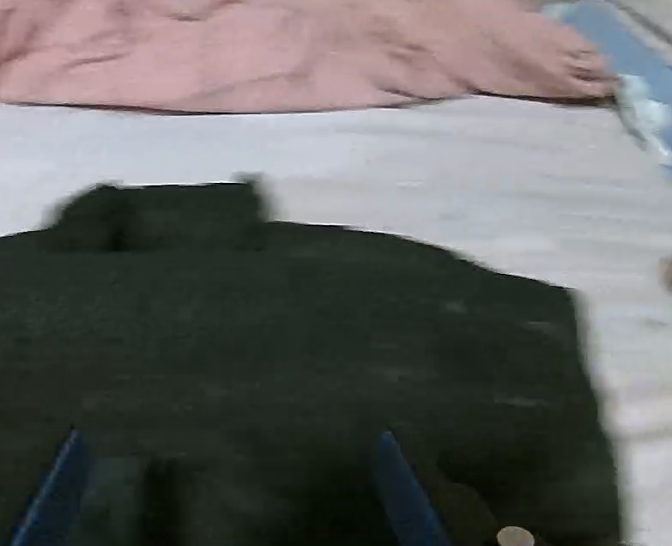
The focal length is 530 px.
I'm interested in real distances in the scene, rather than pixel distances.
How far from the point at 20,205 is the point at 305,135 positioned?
0.279 metres

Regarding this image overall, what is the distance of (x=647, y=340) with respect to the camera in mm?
328

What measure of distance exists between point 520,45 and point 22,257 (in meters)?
0.557

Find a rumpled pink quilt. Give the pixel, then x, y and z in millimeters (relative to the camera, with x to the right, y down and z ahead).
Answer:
[234, 9], at (-111, -325, 581)

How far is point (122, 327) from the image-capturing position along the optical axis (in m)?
0.268

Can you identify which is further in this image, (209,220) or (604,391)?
(209,220)

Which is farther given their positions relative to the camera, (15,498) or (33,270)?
(33,270)

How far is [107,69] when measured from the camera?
54.0 centimetres

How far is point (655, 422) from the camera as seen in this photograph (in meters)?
0.276

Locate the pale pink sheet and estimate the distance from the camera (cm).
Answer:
[406,154], 48.7 cm

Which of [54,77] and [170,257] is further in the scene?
[54,77]

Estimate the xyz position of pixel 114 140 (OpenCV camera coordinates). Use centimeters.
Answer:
(-22.4, -14.0, 49.8)

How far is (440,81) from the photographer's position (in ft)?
1.868

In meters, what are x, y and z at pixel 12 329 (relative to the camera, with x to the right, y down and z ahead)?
(-0.185, 0.032, 0.261)

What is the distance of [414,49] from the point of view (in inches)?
22.13

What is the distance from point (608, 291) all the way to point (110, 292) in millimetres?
347

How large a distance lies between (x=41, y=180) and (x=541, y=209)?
0.461 meters

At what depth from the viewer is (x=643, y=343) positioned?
325mm

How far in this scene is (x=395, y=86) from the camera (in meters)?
0.557
